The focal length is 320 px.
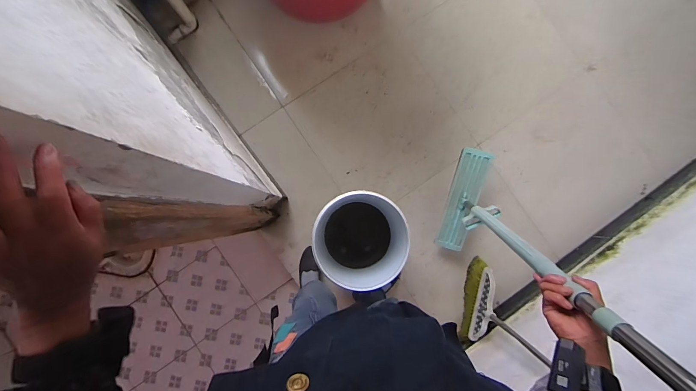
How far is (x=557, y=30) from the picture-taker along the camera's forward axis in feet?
4.476

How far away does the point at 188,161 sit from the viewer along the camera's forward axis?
50.0 cm

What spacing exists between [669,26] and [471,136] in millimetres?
967

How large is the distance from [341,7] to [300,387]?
139.6 centimetres

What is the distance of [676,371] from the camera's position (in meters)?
0.318

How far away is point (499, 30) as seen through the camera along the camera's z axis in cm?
135.2

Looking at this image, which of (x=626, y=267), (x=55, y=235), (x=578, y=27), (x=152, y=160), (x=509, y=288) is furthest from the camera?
(x=578, y=27)

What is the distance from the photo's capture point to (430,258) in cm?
128.7

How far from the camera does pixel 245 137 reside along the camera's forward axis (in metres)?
1.305

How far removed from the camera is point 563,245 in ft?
4.112

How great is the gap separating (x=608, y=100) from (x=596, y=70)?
0.136m

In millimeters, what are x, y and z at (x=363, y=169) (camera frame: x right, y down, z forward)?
(63, -107, 1311)

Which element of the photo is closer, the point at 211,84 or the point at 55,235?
the point at 55,235

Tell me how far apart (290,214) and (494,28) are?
1.167m

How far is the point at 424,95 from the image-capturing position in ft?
4.339

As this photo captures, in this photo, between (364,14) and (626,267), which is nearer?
(626,267)

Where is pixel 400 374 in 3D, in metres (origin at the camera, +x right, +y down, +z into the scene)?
(0.043, 0.148, 0.264)

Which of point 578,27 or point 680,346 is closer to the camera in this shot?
point 680,346

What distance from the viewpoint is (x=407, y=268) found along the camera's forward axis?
1.272 meters

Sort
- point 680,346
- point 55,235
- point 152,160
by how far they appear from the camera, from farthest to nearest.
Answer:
point 680,346, point 152,160, point 55,235

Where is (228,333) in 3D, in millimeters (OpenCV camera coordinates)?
(-496, 576, 1322)

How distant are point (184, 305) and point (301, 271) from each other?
54.0cm

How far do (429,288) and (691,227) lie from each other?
83.7 centimetres
